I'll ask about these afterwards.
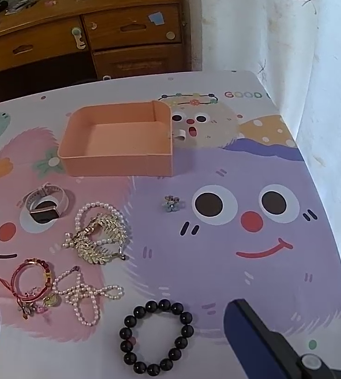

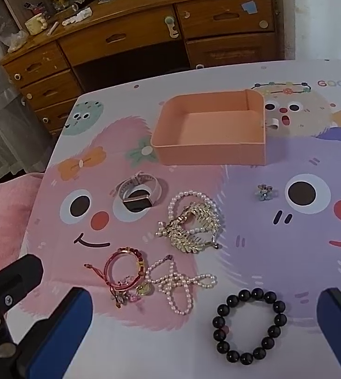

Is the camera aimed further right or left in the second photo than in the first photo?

left

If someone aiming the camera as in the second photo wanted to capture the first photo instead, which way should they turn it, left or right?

right

